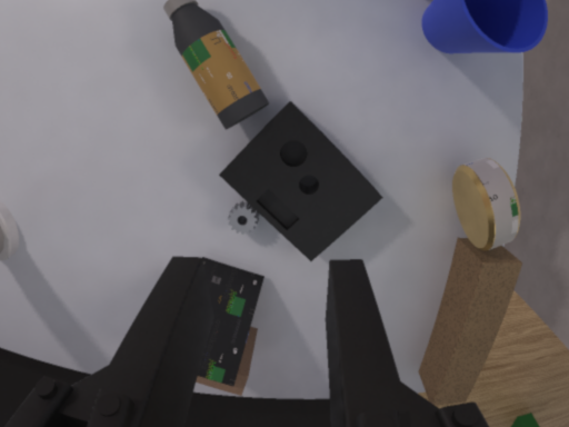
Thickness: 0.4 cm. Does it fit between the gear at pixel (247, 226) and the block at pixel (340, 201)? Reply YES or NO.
YES
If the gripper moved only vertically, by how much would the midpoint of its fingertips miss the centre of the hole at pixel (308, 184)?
2.4 cm
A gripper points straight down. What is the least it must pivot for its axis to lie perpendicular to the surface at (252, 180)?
0 deg
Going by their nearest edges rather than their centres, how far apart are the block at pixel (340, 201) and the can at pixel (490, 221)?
7.8 cm
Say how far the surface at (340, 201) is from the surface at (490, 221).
13.5 cm
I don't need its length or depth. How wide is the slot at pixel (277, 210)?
1.7 cm
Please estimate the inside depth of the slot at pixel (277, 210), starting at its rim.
0.8 cm
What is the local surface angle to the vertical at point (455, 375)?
90 deg
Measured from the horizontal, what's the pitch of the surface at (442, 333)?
90 deg
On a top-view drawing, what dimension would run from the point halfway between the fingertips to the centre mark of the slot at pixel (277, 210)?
4.4 cm
